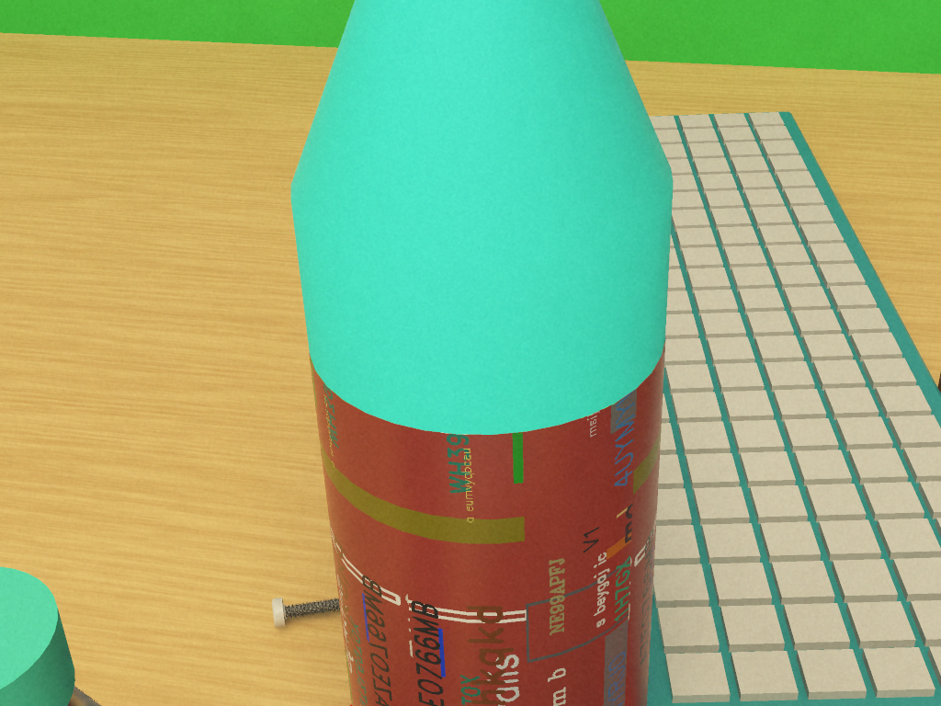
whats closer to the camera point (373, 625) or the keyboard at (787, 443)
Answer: Point (373, 625)
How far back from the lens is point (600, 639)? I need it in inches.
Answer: 11.4 inches
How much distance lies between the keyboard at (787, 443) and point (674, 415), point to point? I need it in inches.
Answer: 1.7 inches
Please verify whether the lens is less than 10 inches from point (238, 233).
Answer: No
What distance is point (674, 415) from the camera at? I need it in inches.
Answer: 19.2 inches
